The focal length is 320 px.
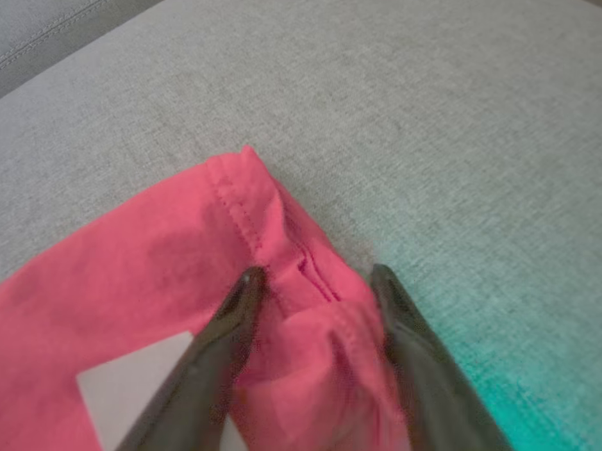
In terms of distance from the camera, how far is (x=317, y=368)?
0.079m

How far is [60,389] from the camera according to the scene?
9.0cm

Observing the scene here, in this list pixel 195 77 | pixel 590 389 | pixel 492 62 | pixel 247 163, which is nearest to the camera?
pixel 590 389

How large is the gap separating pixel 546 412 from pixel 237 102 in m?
0.156

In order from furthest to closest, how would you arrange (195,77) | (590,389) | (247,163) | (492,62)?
(195,77)
(492,62)
(247,163)
(590,389)

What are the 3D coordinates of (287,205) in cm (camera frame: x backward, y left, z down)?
(-10.8, 0.5, -0.7)

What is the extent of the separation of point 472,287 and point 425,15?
0.141 meters

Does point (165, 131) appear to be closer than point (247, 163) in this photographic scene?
No

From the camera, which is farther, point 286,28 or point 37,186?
point 286,28

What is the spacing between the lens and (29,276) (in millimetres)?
105

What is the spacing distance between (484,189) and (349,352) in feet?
0.235

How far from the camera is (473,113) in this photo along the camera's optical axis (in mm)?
122

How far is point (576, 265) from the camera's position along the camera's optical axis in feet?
0.291

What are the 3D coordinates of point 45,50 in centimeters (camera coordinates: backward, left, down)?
(-35.0, 27.4, -18.7)

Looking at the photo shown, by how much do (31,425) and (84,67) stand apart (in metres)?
0.203

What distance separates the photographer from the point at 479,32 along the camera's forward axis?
147 millimetres

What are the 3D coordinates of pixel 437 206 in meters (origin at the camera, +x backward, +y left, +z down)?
(-0.105, -0.046, -0.006)

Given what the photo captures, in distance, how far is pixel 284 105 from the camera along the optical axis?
14.1cm

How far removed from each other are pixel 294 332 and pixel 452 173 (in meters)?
0.077

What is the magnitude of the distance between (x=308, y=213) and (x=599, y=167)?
101mm

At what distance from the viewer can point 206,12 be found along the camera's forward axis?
0.206m

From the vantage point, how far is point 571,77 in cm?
12.5
